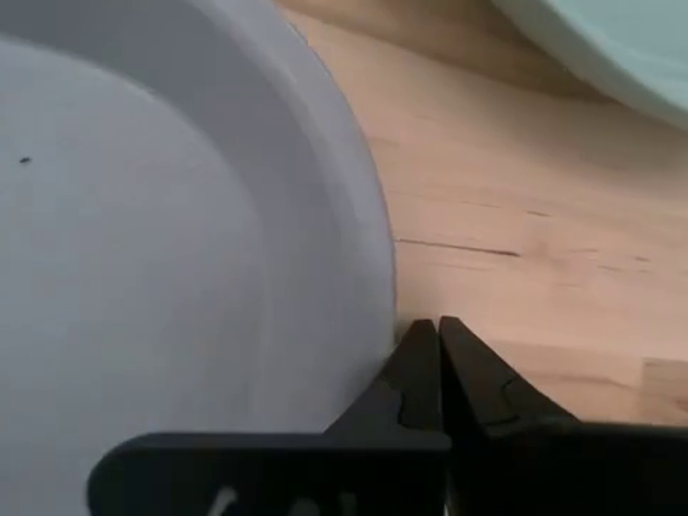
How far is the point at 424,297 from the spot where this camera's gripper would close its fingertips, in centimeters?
1.3

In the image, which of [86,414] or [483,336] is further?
[483,336]

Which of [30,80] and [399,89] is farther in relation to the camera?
[399,89]

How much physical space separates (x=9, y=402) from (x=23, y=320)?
0.61 inches

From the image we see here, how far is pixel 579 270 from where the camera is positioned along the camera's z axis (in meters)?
0.129

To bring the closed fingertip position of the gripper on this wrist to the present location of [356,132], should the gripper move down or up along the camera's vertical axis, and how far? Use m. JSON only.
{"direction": "up", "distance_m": 0.046}

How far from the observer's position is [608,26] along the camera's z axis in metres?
0.121

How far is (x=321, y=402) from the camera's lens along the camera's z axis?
3.94 inches

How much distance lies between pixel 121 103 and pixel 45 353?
0.052 m

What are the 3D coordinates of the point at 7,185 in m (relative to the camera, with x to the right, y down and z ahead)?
(-0.064, -0.014, 0.094)

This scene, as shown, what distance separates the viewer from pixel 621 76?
0.342 feet

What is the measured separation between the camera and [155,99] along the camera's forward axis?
10.1 cm

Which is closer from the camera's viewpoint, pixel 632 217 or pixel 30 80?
pixel 30 80

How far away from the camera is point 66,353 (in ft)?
0.312

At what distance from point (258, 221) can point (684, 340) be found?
0.448 ft

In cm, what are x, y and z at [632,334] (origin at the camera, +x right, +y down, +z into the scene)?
(8.8, 2.3, 13.4)

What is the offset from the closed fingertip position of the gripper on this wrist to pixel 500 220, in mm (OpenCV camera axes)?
(23, -29, 15)

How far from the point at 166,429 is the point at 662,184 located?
15.4 centimetres

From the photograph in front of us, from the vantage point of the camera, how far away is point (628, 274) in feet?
0.439

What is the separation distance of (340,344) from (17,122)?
0.077 metres

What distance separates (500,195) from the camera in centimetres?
12.3

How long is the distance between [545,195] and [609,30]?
4.8cm

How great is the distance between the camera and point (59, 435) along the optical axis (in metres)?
0.094

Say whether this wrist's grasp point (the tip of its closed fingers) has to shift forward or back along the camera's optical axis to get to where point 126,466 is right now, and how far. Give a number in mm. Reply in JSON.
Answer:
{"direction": "back", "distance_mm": 72}

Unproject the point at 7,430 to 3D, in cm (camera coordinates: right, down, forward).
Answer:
(-6.3, 3.3, 9.2)
